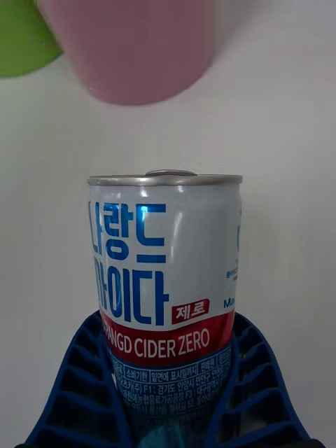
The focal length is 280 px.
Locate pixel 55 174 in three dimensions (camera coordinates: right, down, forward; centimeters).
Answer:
(-10.4, -4.9, 26.1)

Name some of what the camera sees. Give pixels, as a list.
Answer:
- red band (166,341)

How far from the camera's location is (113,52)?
21.2 cm

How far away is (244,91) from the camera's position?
25.9 cm

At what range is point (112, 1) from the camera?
17.8 cm

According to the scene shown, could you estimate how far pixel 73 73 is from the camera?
0.308 m

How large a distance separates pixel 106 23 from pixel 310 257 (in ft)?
0.722

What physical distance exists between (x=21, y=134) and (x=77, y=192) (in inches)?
4.13

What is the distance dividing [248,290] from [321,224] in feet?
0.243

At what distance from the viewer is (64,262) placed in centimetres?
22.7

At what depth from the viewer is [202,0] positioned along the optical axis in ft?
0.669

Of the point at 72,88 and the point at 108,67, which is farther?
the point at 72,88

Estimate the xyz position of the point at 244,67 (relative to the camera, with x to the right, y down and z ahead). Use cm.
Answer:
(7.9, -15.6, 26.9)

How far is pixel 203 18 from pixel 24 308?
0.891ft

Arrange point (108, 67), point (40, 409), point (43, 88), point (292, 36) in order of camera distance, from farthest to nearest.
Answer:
point (43, 88) > point (292, 36) > point (108, 67) > point (40, 409)

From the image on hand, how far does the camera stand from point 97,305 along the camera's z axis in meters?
0.210

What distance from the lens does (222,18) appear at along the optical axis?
0.986 ft

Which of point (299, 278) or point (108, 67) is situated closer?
point (299, 278)
